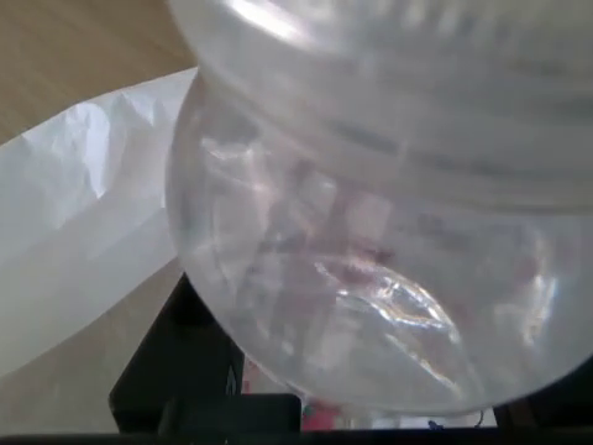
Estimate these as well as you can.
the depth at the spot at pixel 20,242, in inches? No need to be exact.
7 in
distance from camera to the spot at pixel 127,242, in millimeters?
210 mm
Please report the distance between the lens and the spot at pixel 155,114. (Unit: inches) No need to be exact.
8 in
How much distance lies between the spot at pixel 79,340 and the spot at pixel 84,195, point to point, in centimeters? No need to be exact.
7 cm
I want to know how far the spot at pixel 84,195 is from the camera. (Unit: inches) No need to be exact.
8 in
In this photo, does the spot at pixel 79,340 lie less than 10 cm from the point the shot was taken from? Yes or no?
no
